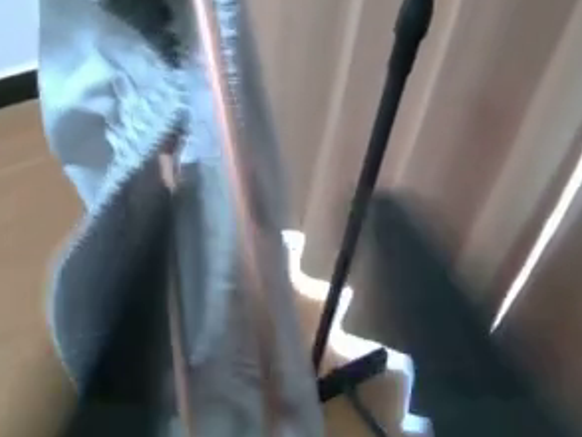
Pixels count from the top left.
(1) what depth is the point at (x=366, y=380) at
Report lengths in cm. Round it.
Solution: 124
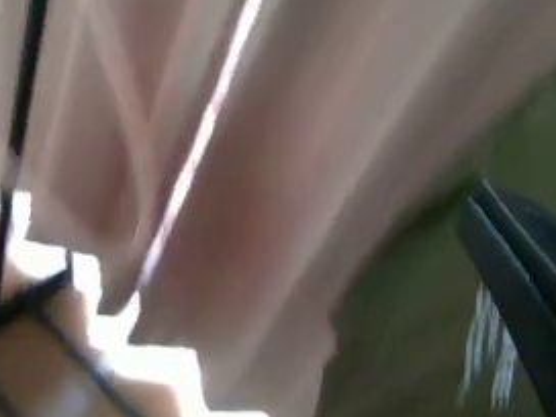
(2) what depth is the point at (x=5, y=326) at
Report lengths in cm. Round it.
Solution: 110
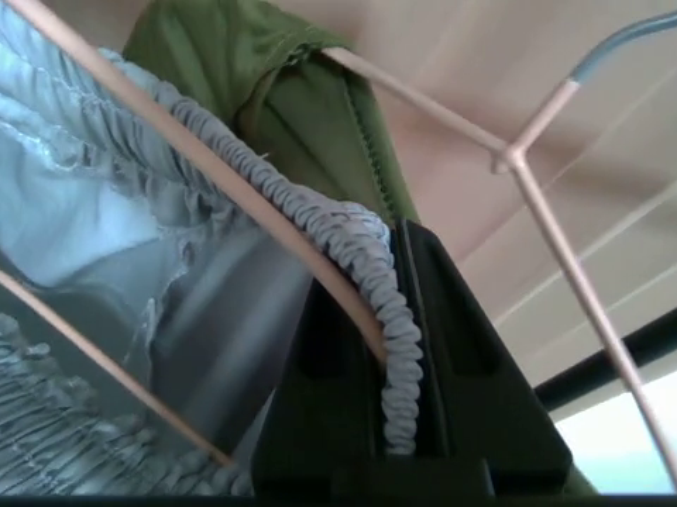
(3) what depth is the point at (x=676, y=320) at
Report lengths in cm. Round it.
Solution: 27
